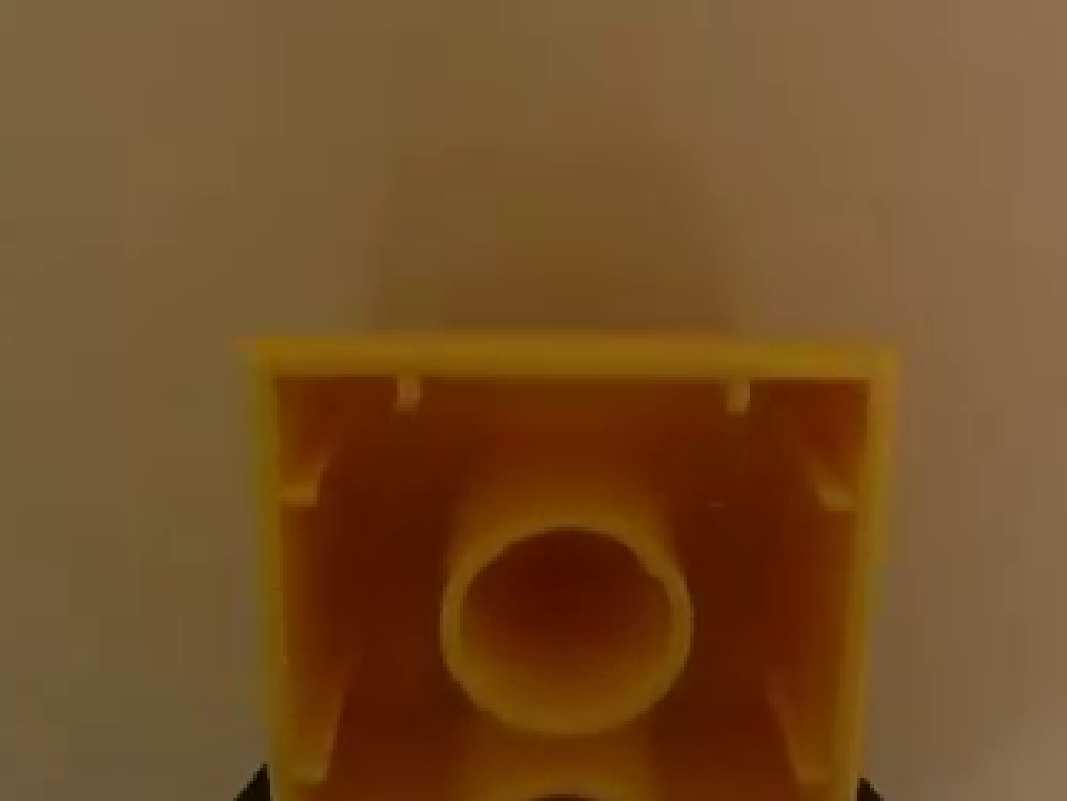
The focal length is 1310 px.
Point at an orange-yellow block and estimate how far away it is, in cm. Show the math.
Location: (575, 565)
Opposite edges: (271, 744), (858, 744)
Span in the image = 858 - 271 = 587 px
Real span: about 3.1 cm
Depth = focal length * real span / span in the image = 1310 * 3.1 / 587 = 6.9 cm
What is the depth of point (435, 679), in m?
0.077
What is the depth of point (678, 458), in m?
0.074
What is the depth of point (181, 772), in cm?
9.4
